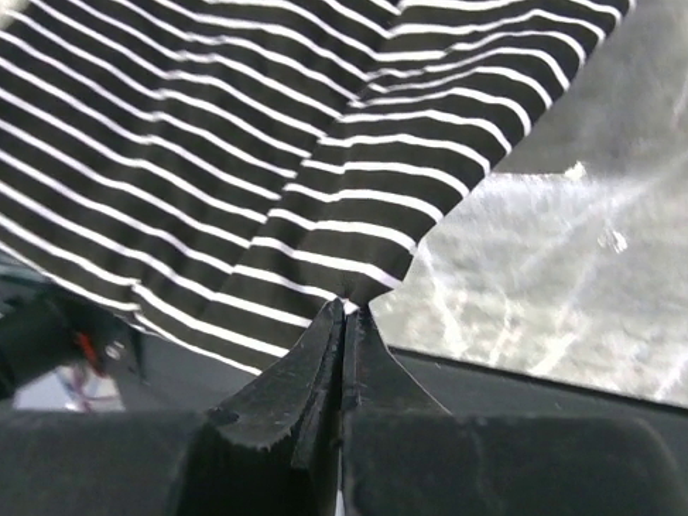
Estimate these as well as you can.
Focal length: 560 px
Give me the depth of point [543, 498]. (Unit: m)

Depth: 0.030 m.

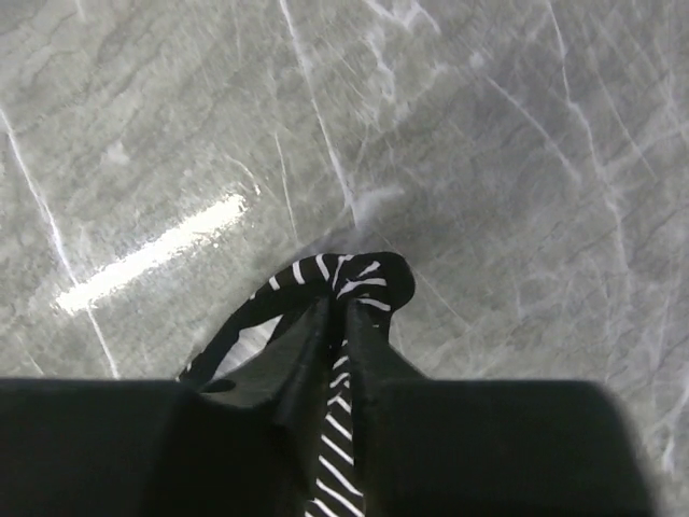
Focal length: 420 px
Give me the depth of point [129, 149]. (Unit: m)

Depth: 0.160 m.

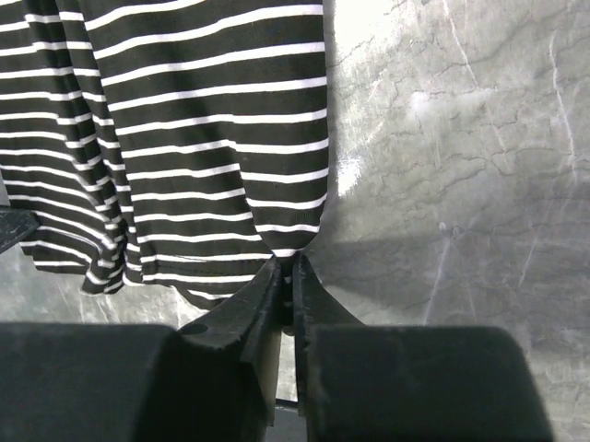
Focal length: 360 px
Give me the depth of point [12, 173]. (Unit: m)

Depth: 0.202 m.

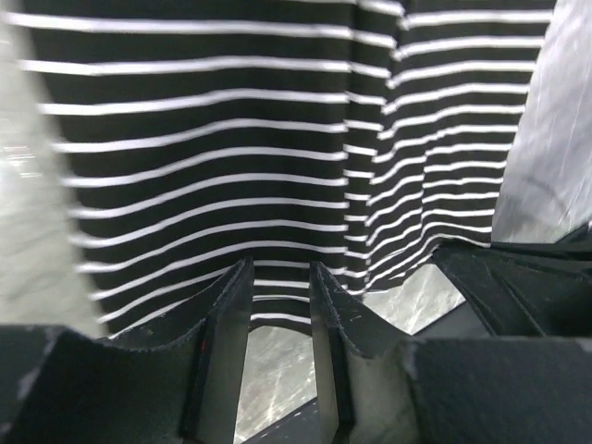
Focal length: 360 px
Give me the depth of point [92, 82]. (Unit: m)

Depth: 0.097 m.

